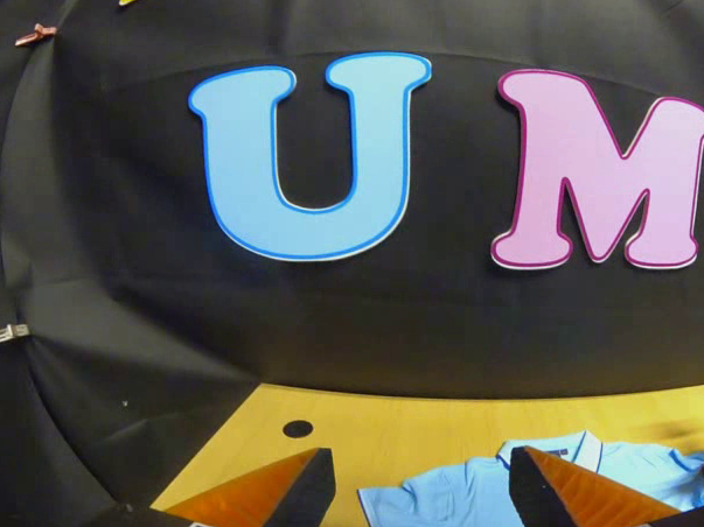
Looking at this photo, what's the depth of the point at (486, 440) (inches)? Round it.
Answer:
Measured from the camera, the point at (486, 440) is 20 in away.
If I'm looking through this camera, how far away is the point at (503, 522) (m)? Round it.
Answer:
The camera is separated from the point at (503, 522) by 0.33 m.
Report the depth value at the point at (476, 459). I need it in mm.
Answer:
The point at (476, 459) has a depth from the camera of 465 mm.
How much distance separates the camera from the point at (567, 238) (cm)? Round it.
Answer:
The z-distance from the camera to the point at (567, 238) is 45 cm.
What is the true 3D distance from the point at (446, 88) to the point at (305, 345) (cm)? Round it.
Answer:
A string stretched from the point at (446, 88) to the point at (305, 345) would measure 50 cm.
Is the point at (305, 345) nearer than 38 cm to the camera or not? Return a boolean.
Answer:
false
